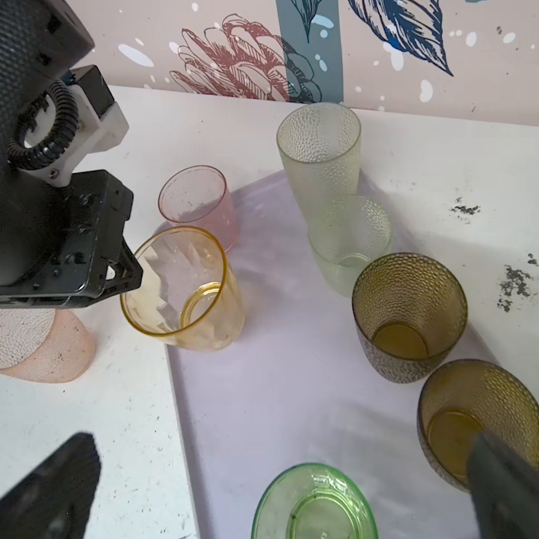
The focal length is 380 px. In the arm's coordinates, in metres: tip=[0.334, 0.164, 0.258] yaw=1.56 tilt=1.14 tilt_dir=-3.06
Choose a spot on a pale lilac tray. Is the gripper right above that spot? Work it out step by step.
Pale lilac tray: pixel (287, 399)
Spot straight below the gripper: (340, 513)
Offset right in the picture ≈ -0.041 m
Offset up in the picture ≈ 0.079 m
Picture right, in the arm's axes = (cos(yaw), sin(yaw)) = (cos(1.56), sin(1.56)) = (0.011, 1.000)
Picture up, in the arm's axes = (-sin(yaw), cos(yaw)) = (-1.000, 0.011)
Move = offset right × picture right + offset up × picture up = -0.041 × (0.011, 1.000) + 0.079 × (-1.000, 0.011) = (-0.079, -0.040) m
New position = tip + move = (0.334, 0.164) + (-0.079, -0.040) = (0.255, 0.124) m
Length of the move = √((-0.079)² + (-0.040)²) = 0.089 m
Lined up (within 0.02 m)? 0.089 ≥ 0.02, so no
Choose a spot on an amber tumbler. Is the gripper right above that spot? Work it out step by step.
Amber tumbler: pixel (472, 397)
Spot straight below the gripper: (340, 513)
Offset right in the picture ≈ 0.106 m
Offset up in the picture ≈ 0.063 m
Picture right, in the arm's axes = (cos(yaw), sin(yaw)) = (cos(1.56), sin(1.56)) = (0.011, 1.000)
Picture up, in the arm's axes = (-sin(yaw), cos(yaw)) = (-1.000, 0.011)
Move = offset right × picture right + offset up × picture up = 0.106 × (0.011, 1.000) + 0.063 × (-1.000, 0.011) = (-0.062, 0.107) m
New position = tip + move = (0.334, 0.164) + (-0.062, 0.107) = (0.272, 0.271) m
Length of the move = √((-0.062)² + 0.107²) = 0.124 m
Lined up (within 0.02 m)? 0.124 ≥ 0.02, so no
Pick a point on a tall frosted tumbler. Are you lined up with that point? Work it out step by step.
Tall frosted tumbler: pixel (320, 127)
Spot straight below the gripper: (340, 513)
Offset right in the picture ≈ 0.015 m (as if seen from straight overhead; perspective puts the point's pixel left of the landing spot)
Offset up in the picture ≈ 0.300 m
Picture right, in the arm's axes = (cos(yaw), sin(yaw)) = (cos(1.56), sin(1.56)) = (0.011, 1.000)
Picture up, in the arm's axes = (-sin(yaw), cos(yaw)) = (-1.000, 0.011)
Move = offset right × picture right + offset up × picture up = 0.015 × (0.011, 1.000) + 0.300 × (-1.000, 0.011) = (-0.300, 0.018) m
New position = tip + move = (0.334, 0.164) + (-0.300, 0.018) = (0.034, 0.182) m
Length of the move = √((-0.300)² + 0.018²) = 0.301 m
Lined up (within 0.02 m)? 0.301 ≥ 0.02, so no
